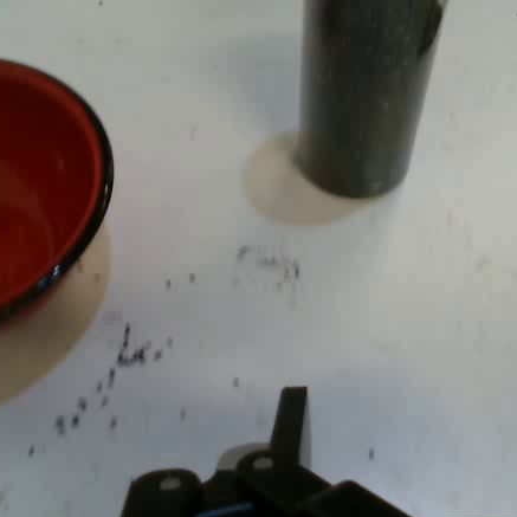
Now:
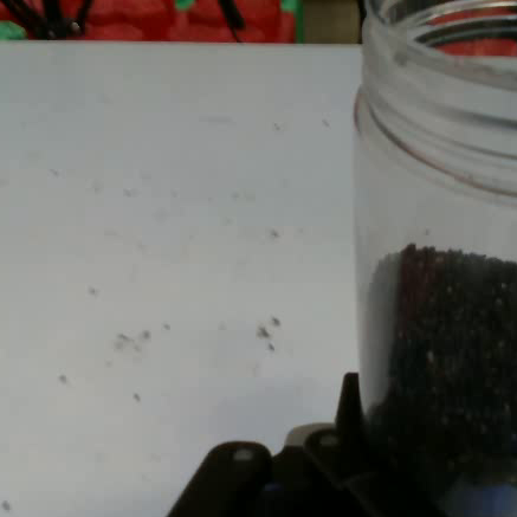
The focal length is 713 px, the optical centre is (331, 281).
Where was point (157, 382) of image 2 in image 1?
out of view
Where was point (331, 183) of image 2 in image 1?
out of view
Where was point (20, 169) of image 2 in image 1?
out of view
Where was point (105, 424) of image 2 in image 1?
[80, 21]
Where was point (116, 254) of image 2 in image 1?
out of view
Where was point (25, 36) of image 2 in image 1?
out of view
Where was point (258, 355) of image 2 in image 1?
out of view
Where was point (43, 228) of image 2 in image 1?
out of view
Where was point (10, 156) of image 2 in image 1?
out of view
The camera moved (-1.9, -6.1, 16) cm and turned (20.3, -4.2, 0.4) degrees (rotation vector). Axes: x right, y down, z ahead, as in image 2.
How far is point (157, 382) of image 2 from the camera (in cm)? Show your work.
Match in image 1: out of view, so can't triangulate
Depth by eye ≈ 35.9 cm
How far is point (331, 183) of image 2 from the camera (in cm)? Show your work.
Match in image 1: out of view, so can't triangulate
Depth by eye ≈ 51.1 cm
